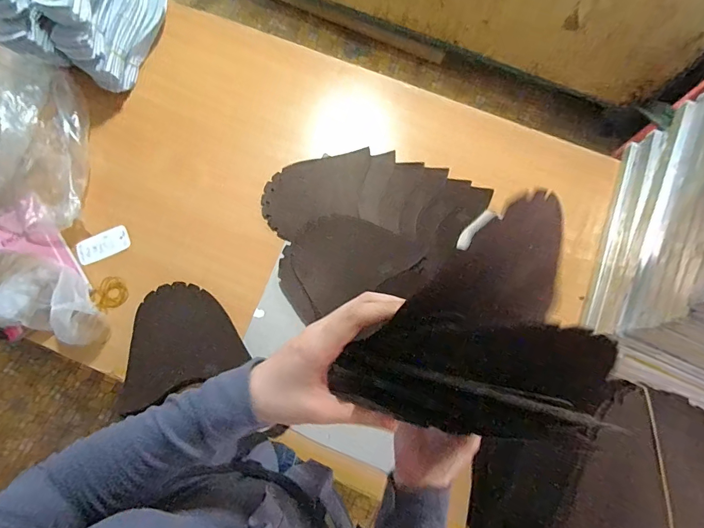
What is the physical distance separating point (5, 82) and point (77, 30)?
0.555 ft

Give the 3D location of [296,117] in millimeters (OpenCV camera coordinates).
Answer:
(-134, -339, 946)

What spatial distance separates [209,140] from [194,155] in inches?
1.90

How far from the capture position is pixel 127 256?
0.750 metres

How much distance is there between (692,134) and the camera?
28.25 inches

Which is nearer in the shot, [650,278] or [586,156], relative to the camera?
[650,278]

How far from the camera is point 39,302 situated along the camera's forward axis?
675mm

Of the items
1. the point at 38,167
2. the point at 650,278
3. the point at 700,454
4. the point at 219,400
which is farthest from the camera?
the point at 38,167

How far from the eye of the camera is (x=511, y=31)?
1.469m

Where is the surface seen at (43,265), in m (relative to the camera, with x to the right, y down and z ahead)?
(-0.574, 0.003, 0.698)

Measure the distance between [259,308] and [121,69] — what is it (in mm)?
554

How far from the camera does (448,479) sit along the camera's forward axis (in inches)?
15.84

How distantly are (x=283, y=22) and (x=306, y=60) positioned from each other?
0.986m

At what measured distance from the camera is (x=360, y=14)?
1648 mm

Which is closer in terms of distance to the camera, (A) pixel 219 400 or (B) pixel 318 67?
(A) pixel 219 400

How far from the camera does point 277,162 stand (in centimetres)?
90.3

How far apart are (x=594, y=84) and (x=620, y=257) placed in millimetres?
1078

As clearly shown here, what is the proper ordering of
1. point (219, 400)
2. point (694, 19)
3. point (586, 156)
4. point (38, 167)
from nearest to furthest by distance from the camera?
point (219, 400) < point (38, 167) < point (586, 156) < point (694, 19)

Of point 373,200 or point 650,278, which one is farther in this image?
point 373,200

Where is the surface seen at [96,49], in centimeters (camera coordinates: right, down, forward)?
(-47.6, -39.6, 72.3)

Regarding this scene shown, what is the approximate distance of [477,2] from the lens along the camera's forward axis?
57.20 inches

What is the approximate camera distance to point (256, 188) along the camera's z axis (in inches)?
34.16

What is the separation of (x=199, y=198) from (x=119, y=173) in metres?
0.157
